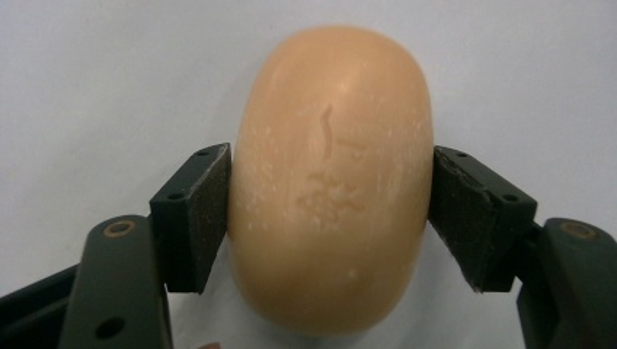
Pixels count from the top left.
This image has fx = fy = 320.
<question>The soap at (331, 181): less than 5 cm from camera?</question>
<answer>no</answer>
